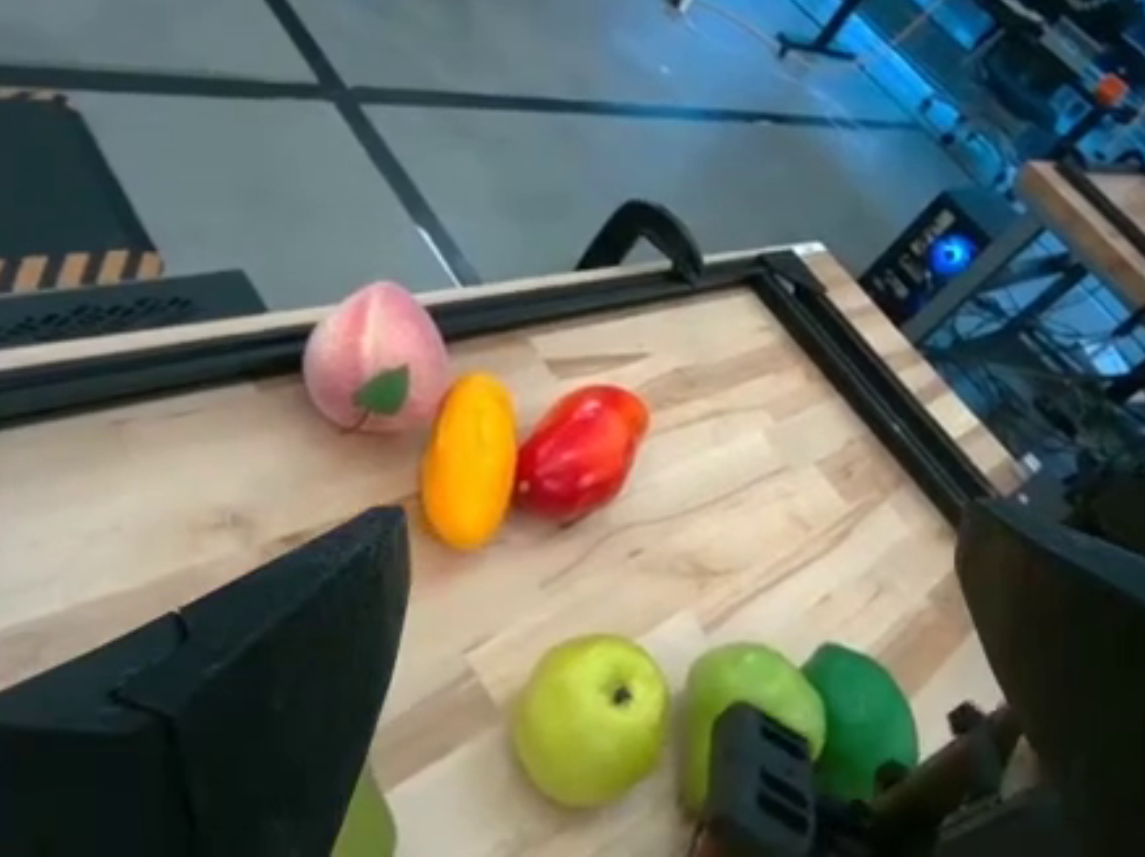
narrower than 0.1 metres, the yellow-green apple at (589,727)? Return JSON.
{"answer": true}
Teleop here, how wide is the pale pink peach so I can set the jaws, in meters? Return JSON.
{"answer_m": 0.075}
How distant is the pale pink peach at (380,335) from the yellow-green apple at (589,727), in meters? Return JSON.
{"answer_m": 0.222}
What's the distance to the yellow-green apple at (589,727) from the camera position, in meters? Return JSON.
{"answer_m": 0.376}
